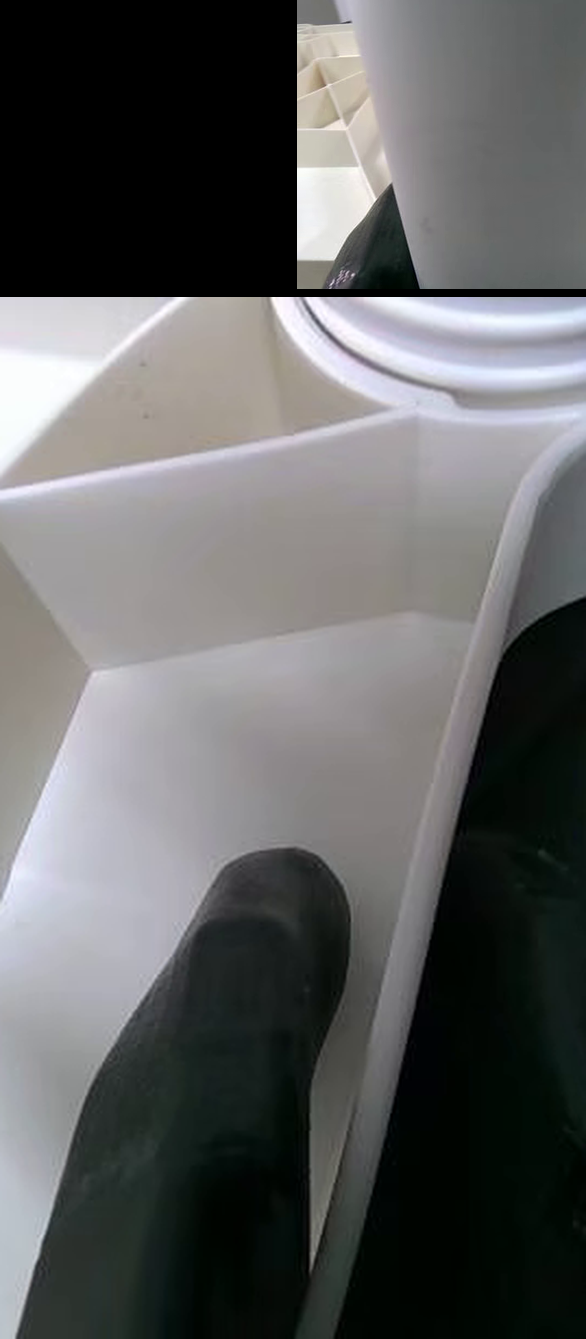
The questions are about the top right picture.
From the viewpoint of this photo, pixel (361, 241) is 63 millimetres away.
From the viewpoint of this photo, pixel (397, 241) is 62 millimetres away.
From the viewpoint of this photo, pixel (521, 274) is 51 millimetres away.
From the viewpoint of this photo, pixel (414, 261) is 60 millimetres away.
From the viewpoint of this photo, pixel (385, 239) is 62 millimetres away.
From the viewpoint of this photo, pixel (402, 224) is 65 millimetres away.
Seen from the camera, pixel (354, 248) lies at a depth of 62 millimetres.
